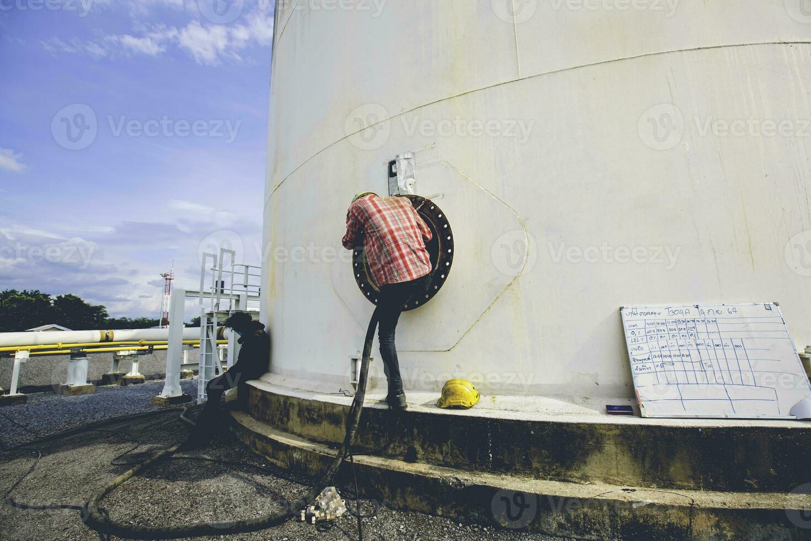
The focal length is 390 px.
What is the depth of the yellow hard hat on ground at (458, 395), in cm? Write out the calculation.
Endpoints: (438, 398), (479, 398)
Physical span ≈ 32.6 cm
Span in pixels = 479 - 438 = 41 px
Distance from the camera = focal length · physical span / span in pixels = 390 · 32.6 / 41 = 310.1 cm
